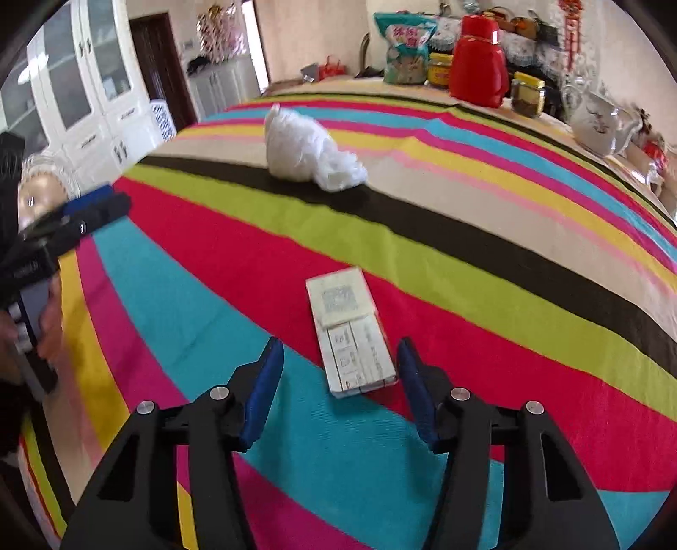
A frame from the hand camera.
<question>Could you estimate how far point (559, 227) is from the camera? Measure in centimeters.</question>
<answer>17.9 cm.</answer>
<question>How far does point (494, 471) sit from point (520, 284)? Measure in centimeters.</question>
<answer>My estimate is 12.1 cm.</answer>
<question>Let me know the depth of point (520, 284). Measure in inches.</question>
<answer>5.9 in or so.</answer>
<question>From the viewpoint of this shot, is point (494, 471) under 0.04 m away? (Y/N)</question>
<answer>N</answer>
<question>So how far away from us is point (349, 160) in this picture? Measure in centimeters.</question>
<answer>About 22.3 cm.</answer>
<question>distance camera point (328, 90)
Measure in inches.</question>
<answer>21.8 in or so.</answer>
